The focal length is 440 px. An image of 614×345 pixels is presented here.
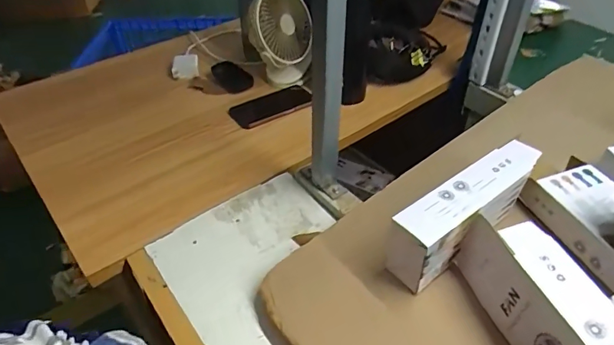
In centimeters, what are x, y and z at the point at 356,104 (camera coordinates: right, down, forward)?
(9.6, -13.2, 86.3)

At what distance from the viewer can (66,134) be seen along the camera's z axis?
850mm

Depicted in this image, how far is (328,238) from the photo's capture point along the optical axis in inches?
22.78

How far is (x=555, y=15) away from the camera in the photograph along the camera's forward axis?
985 mm

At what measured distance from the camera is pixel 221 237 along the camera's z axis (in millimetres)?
626

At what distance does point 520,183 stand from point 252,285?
361 millimetres

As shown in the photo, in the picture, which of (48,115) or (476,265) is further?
(48,115)

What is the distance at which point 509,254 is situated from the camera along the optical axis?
1.509 ft

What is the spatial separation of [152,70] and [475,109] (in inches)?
28.55

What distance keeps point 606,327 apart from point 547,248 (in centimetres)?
8.7

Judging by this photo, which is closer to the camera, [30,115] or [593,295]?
[593,295]

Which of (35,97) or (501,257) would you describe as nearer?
(501,257)

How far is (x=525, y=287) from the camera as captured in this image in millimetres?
446

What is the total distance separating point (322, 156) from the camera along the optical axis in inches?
24.90

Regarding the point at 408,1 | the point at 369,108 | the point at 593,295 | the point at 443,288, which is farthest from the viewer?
the point at 408,1

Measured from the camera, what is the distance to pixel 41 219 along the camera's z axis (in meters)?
1.609

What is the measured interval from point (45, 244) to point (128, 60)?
2.999ft

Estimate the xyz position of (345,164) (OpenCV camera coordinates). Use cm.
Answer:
(11.4, -2.4, 133.0)

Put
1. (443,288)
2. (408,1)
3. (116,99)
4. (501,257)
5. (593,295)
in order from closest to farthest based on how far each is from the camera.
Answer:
(593,295) → (501,257) → (443,288) → (116,99) → (408,1)

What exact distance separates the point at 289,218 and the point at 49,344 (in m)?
0.390

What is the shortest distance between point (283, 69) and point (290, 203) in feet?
1.162

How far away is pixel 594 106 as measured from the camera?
31.65 inches

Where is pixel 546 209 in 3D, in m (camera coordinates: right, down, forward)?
(0.315, 0.049, 0.584)
